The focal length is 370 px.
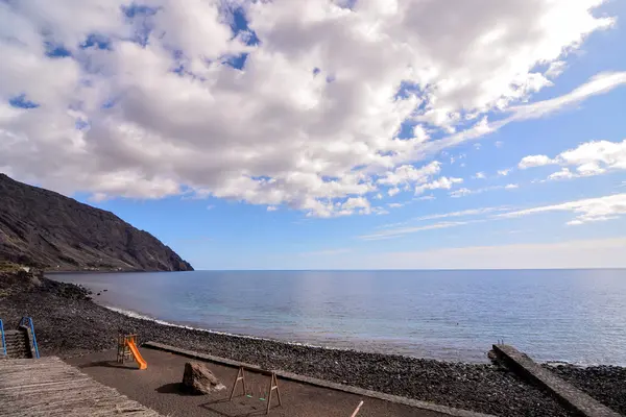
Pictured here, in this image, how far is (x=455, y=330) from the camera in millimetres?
37406

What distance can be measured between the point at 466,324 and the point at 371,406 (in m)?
35.1

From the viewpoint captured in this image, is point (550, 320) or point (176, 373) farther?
point (550, 320)

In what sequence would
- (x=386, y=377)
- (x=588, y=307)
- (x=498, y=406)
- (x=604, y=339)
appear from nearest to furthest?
(x=498, y=406)
(x=386, y=377)
(x=604, y=339)
(x=588, y=307)

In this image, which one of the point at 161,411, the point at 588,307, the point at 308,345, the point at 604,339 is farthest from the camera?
the point at 588,307

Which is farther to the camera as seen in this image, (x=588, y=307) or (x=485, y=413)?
(x=588, y=307)

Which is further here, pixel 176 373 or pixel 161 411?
pixel 176 373

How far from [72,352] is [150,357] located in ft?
15.2

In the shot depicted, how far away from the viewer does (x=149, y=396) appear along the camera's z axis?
11.2 meters

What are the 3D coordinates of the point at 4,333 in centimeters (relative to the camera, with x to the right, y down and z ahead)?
(-1246, 504, 1509)

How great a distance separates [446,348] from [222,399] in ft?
73.8

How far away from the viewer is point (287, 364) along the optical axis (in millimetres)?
19281

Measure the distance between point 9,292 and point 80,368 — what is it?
48.9 m

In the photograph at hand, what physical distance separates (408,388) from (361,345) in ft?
49.5

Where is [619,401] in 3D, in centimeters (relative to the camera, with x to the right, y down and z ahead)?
(1173, 741, 1430)

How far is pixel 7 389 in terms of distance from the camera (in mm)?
6297

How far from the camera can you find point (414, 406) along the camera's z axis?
36.2ft

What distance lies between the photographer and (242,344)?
84.9ft

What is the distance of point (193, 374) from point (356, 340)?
73.4 feet

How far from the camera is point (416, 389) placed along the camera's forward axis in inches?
580

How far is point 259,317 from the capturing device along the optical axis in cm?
4691

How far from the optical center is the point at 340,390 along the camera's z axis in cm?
1219

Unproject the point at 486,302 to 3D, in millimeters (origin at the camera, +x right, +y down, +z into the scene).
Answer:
(32626, 17734, 70125)
